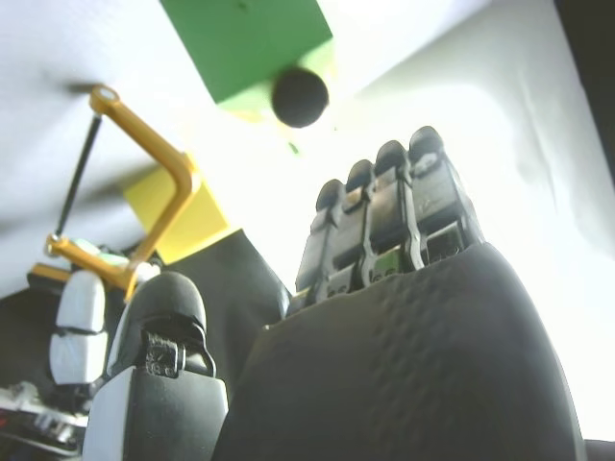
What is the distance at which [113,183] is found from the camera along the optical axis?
0.343 meters

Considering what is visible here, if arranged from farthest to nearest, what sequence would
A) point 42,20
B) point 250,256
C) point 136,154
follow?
1. point 250,256
2. point 136,154
3. point 42,20

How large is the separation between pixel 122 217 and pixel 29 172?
292 millimetres

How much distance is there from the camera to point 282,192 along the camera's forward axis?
2.315ft

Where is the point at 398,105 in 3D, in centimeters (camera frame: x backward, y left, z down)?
(-56.3, -12.3, -24.9)

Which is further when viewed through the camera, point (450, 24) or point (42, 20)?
point (450, 24)

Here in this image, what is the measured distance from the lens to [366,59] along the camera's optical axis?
0.406 meters

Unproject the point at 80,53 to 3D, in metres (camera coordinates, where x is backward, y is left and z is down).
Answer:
(-0.151, 0.121, -0.094)

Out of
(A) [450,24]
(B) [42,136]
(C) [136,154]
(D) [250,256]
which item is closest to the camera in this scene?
(B) [42,136]

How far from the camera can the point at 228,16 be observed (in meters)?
0.118

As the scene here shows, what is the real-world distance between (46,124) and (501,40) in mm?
584

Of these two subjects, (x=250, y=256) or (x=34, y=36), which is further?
(x=250, y=256)

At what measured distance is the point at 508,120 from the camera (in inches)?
20.61

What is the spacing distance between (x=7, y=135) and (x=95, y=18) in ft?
0.325

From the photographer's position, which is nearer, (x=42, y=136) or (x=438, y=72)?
(x=42, y=136)

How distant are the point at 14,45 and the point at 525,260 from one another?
693 mm

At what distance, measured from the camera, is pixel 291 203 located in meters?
0.708

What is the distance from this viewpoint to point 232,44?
0.391ft

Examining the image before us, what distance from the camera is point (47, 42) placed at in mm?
134

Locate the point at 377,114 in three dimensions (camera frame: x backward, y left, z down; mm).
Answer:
(-580, -88, -239)

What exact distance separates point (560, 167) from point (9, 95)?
0.661m

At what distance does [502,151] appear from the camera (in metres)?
0.543

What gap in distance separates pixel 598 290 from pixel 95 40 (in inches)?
29.92
